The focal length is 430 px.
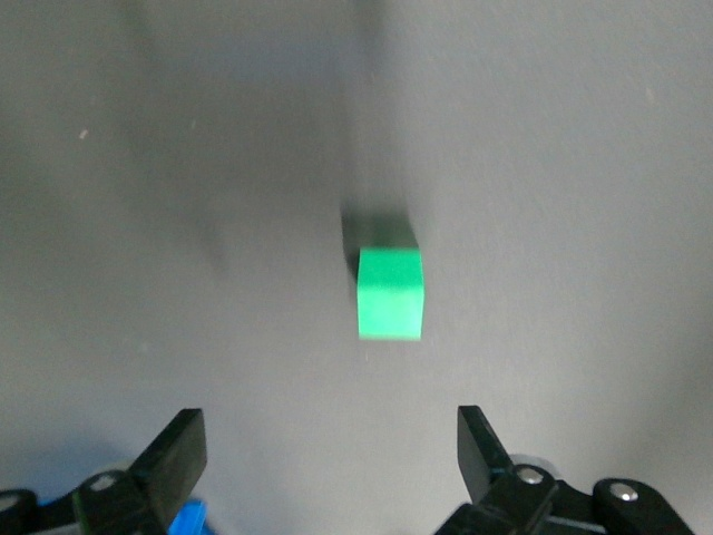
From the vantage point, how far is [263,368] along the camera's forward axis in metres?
0.32

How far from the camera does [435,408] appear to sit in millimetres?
338

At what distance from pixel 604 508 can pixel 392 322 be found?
14.9 cm

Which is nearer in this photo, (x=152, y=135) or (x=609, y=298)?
(x=152, y=135)

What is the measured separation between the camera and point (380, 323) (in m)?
0.24

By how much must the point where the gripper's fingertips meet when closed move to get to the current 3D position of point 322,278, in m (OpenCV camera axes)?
(-0.012, -0.059, 0.096)

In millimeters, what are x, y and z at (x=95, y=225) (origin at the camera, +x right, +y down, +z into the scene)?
(-151, -27, 244)

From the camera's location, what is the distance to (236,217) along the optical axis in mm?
236

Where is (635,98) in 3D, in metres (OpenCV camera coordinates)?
(0.120, -0.075, 0.186)

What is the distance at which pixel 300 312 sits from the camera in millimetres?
280

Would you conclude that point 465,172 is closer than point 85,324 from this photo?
Yes

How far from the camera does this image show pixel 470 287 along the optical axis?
25.8 cm

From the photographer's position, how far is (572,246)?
23.6 cm

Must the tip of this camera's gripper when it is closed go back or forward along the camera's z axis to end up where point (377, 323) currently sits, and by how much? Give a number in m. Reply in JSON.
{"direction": "forward", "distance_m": 0.073}

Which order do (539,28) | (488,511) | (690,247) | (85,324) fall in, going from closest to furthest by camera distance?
1. (488,511)
2. (539,28)
3. (690,247)
4. (85,324)

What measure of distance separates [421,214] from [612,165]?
9.3 centimetres

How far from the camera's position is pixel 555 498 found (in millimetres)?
99

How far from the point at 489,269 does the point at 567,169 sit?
0.07 metres

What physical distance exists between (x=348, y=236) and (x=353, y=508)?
351 millimetres

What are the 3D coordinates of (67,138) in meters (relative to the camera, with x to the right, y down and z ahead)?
(-0.145, -0.066, 0.211)

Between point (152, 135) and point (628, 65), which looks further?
point (152, 135)

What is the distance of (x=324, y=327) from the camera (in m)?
0.29

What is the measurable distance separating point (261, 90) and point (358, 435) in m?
0.29

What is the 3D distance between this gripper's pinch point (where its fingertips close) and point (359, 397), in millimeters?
173

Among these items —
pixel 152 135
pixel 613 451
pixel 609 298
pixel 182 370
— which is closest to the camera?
pixel 152 135

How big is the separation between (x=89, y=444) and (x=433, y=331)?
1.139 ft

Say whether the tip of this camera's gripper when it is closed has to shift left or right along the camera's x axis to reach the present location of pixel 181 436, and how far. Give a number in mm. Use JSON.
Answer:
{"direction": "left", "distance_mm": 45}
